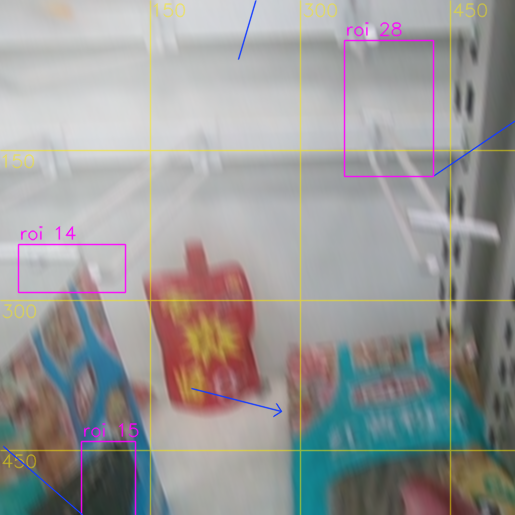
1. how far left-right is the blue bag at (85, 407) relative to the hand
16.0 cm left.
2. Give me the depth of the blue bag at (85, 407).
Approx. 39.4 cm.
